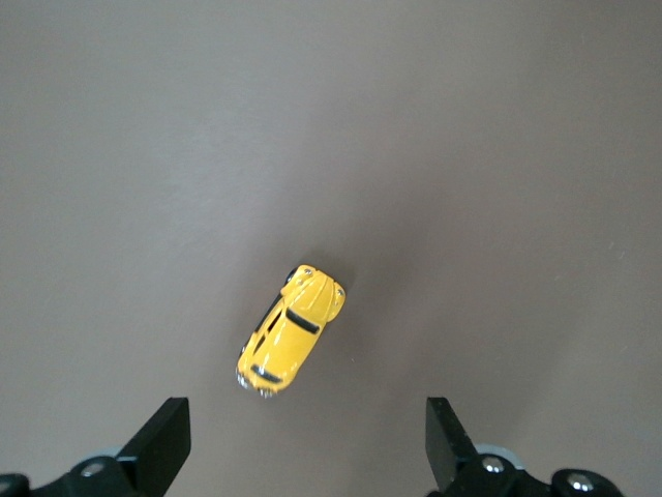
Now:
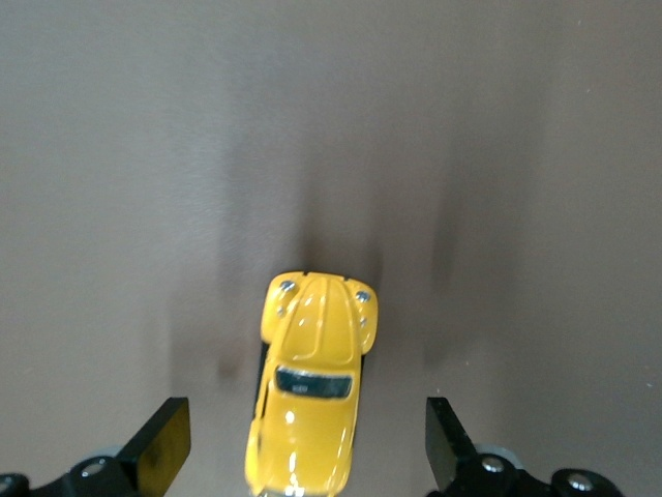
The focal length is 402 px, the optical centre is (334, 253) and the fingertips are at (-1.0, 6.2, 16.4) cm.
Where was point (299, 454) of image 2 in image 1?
[275, 353]
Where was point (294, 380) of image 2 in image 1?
[294, 316]
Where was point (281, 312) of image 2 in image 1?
[300, 282]
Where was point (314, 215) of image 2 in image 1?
[327, 239]
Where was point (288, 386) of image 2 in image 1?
[290, 317]
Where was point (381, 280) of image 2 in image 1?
[350, 288]
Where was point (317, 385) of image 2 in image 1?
[304, 323]
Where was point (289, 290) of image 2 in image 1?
[308, 274]
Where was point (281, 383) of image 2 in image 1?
[288, 314]
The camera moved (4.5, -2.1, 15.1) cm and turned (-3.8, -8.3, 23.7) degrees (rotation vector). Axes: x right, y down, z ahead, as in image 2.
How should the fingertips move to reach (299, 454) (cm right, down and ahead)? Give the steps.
In image 1: (275, 353)
Lens distortion: small
Corrected for the turn = (275, 353) rotated by (3.8, 8.3, -23.7) degrees = (371, 329)
Shift in y = 329 - 454 = -125 px
Pixels from centre = 329 - 253 = 76 px
Depth = (focal length * move down - pixels from centre * move ahead) / shift = (402 * (-2.1) - 76 * 15.1) / (-125) = (-844.2 - 1147.6) / (-125) = -1991.8 / (-125) = 15.9 cm
Right of the camera = (x - centre x) * depth / focal length = (299 - 334) * 15.9 / 402 = -1.4 cm
Down from the camera = (y - centre y) * depth / focal length = (454 - 253) * 15.9 / 402 = 8.0 cm
From the fingertips = (right, down, depth) - fingertips = (-1.4, 8.0, 15.9) - (-1.0, 6.2, 16.4) = (-0.4, 1.8, -0.5) cm
Is that point where the fingertips would close? maybe
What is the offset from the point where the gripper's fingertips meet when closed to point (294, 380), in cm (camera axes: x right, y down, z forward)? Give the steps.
In image 1: (294, 316)
Lens distortion: small
Corrected for the turn = (294, 316) rotated by (3.8, 8.3, -23.7) degrees = (374, 288)
Shift in y = 288 - 380 = -92 px
Pixels from centre = 288 - 253 = 35 px
Depth = (focal length * move down - pixels from centre * move ahead) / shift = (402 * (-2.1) - 35 * 15.1) / (-92) = (-844.2 - 528.5) / (-92) = -1372.7 / (-92) = 14.9 cm
Right of the camera = (x - centre x) * depth / focal length = (294 - 334) * 14.9 / 402 = -1.5 cm
Down from the camera = (y - centre y) * depth / focal length = (380 - 253) * 14.9 / 402 = 4.7 cm
From the fingertips = (right, down, depth) - fingertips = (-1.5, 4.7, 14.9) - (-1.0, 6.2, 16.4) = (-0.5, -1.5, -1.5) cm
Is that point where the fingertips would close? maybe
